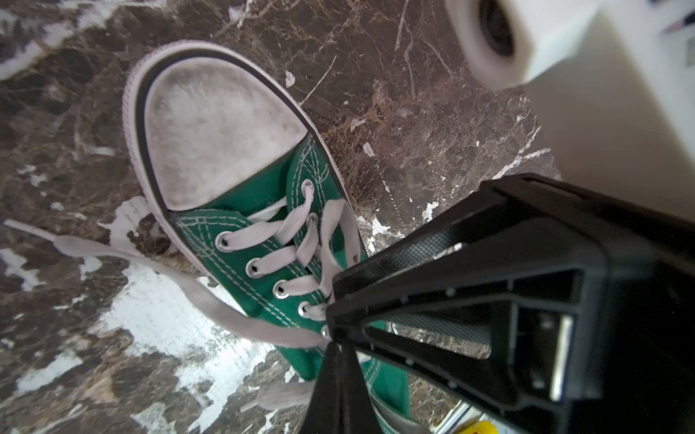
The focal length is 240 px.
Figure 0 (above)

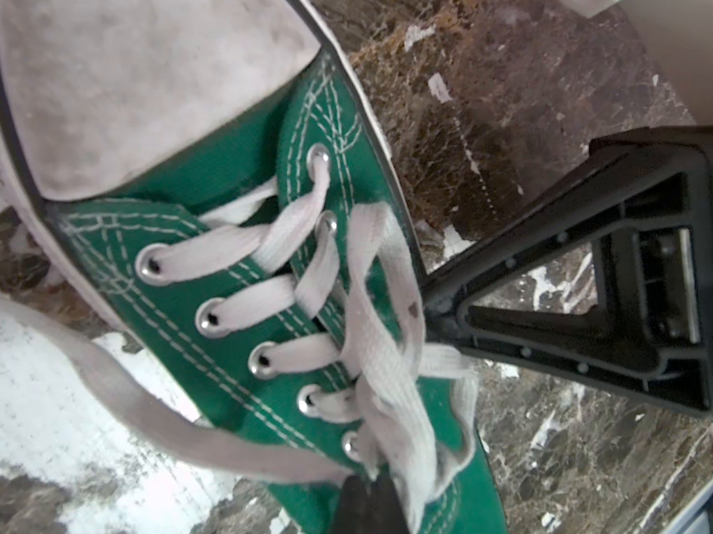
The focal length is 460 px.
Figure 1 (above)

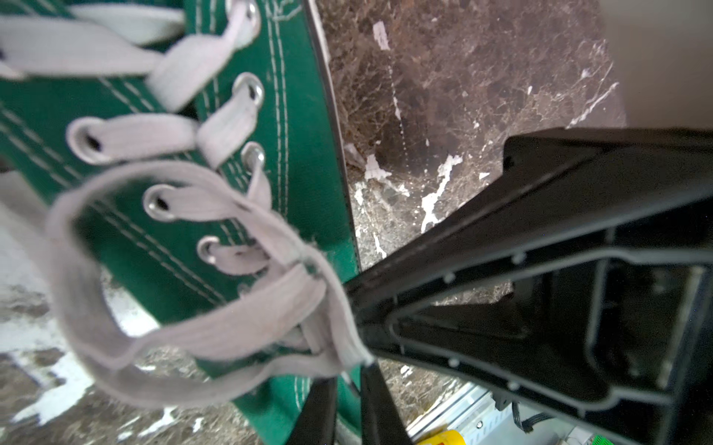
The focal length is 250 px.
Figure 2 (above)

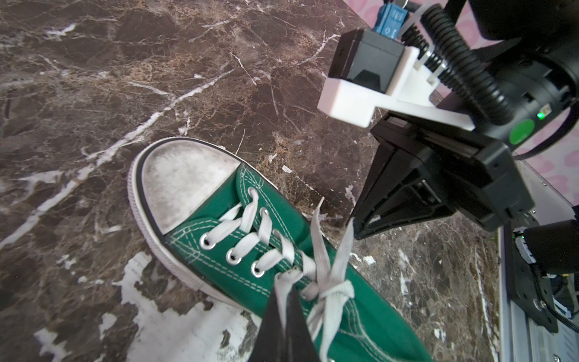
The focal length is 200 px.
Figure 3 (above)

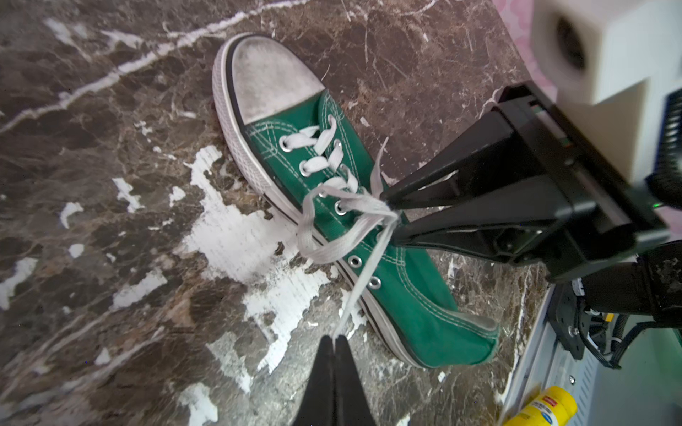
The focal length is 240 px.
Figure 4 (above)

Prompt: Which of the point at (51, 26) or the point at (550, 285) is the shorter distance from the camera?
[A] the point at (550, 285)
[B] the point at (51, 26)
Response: [B] the point at (51, 26)

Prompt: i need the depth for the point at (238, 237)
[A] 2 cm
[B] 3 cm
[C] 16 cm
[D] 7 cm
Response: [C] 16 cm

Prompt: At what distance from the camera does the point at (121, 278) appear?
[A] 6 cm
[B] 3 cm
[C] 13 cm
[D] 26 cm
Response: [C] 13 cm

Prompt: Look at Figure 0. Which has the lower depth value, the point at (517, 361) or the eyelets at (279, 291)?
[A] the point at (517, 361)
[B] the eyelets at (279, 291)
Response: [A] the point at (517, 361)

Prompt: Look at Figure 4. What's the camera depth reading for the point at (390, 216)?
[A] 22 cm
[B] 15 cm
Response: [B] 15 cm

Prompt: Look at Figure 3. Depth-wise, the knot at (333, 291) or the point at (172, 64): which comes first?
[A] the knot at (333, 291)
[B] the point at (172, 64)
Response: [A] the knot at (333, 291)

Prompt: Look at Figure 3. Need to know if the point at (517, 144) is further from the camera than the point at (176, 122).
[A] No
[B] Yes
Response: [A] No

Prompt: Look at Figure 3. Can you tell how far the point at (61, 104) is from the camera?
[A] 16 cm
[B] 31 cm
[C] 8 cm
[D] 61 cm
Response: [A] 16 cm

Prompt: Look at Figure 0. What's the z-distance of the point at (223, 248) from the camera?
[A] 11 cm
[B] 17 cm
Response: [A] 11 cm

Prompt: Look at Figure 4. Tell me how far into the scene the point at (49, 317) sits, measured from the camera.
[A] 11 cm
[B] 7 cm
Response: [A] 11 cm

